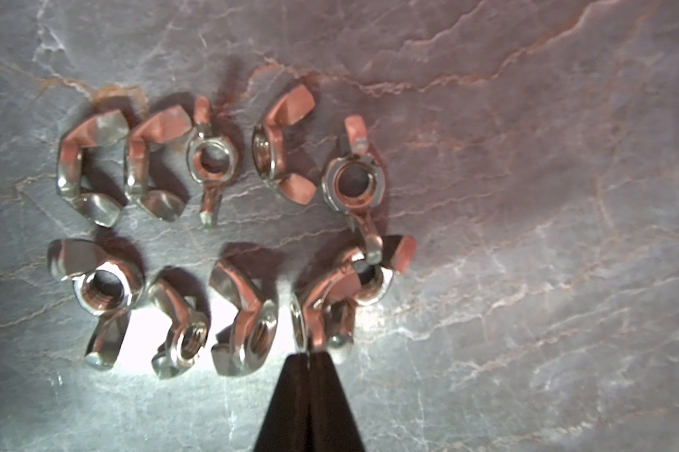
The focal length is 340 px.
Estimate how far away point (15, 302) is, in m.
0.116
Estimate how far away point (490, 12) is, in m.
0.102
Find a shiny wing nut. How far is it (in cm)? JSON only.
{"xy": [237, 355], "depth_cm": 10.5}
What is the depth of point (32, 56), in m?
0.100
